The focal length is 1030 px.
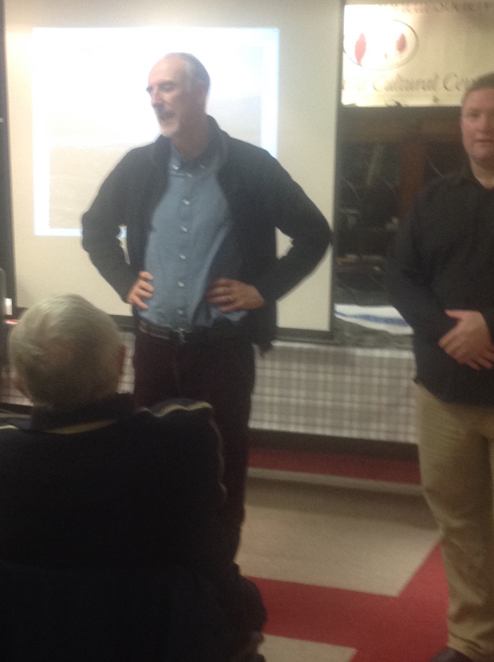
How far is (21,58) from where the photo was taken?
473 cm

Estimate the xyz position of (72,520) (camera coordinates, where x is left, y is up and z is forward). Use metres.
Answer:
(0.25, -0.27, 1.46)

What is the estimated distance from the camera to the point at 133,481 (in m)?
1.48

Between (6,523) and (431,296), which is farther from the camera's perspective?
(431,296)

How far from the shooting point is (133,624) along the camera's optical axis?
148 cm

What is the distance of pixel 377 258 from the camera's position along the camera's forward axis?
539cm

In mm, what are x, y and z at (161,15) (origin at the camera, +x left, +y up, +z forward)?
(370, 1368, 4497)

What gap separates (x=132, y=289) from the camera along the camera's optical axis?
2953 millimetres

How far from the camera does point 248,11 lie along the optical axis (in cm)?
435

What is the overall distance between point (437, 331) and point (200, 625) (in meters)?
1.19

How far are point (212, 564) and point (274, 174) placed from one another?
4.96 feet

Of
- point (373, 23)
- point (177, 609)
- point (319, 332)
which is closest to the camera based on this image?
point (177, 609)

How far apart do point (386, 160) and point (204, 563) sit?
459cm

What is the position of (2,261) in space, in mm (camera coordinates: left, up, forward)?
(1258, 358, 5384)

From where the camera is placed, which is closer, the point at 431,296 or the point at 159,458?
the point at 159,458

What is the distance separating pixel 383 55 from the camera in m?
5.49

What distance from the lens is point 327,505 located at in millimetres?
4210

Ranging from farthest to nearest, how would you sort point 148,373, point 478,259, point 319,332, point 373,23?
point 373,23 → point 319,332 → point 148,373 → point 478,259

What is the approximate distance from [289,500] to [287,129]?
1.56 m

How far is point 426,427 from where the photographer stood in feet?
8.52

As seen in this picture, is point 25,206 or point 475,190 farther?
point 25,206

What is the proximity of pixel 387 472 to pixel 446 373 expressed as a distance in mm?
2286

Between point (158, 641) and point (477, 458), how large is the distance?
1.29 m
